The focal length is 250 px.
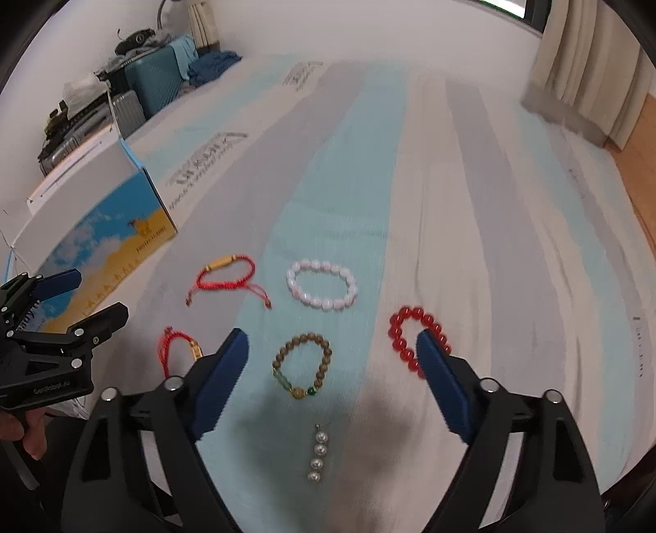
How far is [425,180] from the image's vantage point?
0.41 meters

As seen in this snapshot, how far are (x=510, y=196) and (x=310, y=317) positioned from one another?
45.4cm

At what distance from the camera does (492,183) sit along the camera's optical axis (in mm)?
427

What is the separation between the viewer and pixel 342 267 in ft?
0.93

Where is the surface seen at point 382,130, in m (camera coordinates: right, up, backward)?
(0.108, 0.308, -0.506)

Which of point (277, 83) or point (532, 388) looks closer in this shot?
point (532, 388)

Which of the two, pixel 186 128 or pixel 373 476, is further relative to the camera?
pixel 186 128

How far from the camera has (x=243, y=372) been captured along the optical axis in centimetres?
22.4

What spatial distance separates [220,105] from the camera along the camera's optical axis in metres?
0.60

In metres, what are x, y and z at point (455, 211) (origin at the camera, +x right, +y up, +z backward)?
(0.193, 0.089, -0.366)

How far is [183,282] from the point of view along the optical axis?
0.887 ft

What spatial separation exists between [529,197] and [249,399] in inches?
24.26

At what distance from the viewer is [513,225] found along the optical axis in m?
0.36

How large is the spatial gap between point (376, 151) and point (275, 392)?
444 millimetres

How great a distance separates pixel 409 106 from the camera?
59.9 cm

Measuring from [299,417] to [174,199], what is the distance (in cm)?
38.6

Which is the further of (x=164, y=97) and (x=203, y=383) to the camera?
(x=164, y=97)

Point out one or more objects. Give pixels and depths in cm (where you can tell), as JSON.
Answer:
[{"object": "striped bed cover", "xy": [451, 205], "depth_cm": 37.4}, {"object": "gold tube", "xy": [221, 262], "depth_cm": 28.2}, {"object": "wooden bead bracelet", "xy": [302, 365]}]
